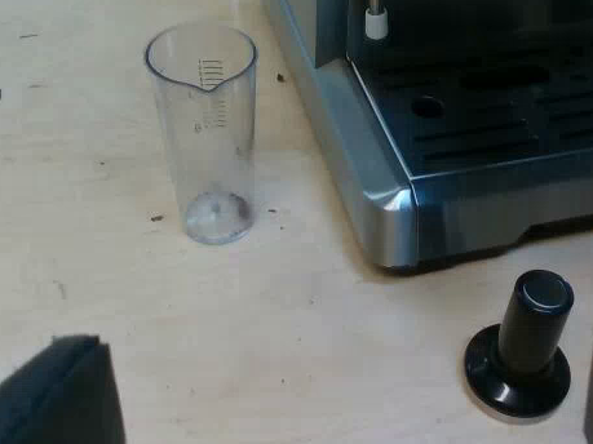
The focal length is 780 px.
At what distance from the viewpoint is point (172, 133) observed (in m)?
0.376

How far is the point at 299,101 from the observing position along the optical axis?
521 millimetres

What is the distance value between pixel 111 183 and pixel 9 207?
5.6 cm

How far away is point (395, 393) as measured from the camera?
14.49 inches

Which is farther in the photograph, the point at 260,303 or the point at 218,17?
the point at 218,17

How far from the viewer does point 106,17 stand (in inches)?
23.18

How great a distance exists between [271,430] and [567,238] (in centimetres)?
20.1

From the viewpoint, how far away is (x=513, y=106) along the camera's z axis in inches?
16.96

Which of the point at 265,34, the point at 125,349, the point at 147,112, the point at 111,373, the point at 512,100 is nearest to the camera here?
the point at 111,373

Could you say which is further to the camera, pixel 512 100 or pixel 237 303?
pixel 512 100

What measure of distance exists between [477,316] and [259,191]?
14.6cm

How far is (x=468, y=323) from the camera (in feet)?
1.297

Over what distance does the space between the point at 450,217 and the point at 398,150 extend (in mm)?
45

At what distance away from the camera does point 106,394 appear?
0.117m

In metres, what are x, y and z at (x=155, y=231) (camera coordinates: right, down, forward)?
(-0.078, 0.005, 0.438)

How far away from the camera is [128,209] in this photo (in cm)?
45.0

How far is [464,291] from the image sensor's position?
1.345ft

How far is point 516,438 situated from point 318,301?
117 millimetres

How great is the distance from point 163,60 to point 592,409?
300 mm

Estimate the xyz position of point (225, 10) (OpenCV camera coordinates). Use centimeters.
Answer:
(-5.4, -16.1, 59.8)

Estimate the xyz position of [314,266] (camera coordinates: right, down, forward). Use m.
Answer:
(0.010, 0.024, 0.421)

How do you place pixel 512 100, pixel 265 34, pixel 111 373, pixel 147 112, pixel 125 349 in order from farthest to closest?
pixel 265 34 → pixel 147 112 → pixel 512 100 → pixel 125 349 → pixel 111 373

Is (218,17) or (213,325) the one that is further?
(218,17)
